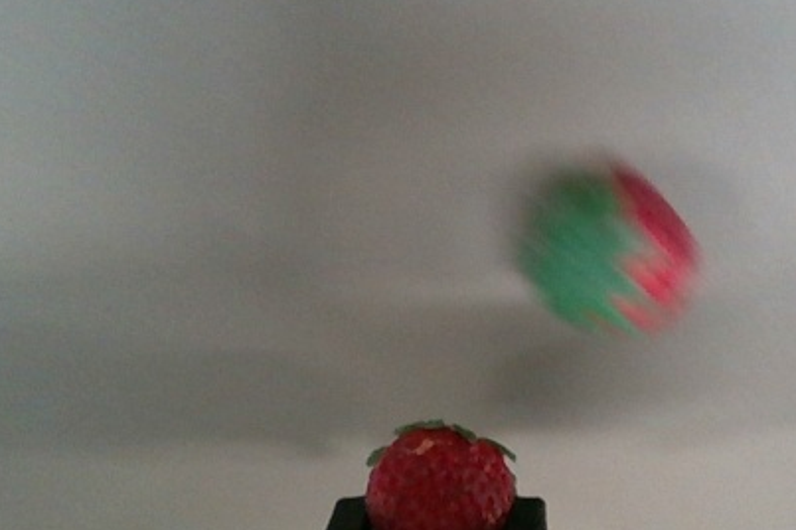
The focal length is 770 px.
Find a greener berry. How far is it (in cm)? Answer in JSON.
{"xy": [611, 250], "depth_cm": 15.0}
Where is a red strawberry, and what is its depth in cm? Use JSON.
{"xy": [441, 517], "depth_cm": 13.8}
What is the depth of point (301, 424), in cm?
20.2
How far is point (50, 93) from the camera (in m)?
0.158
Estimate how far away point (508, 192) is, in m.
0.167
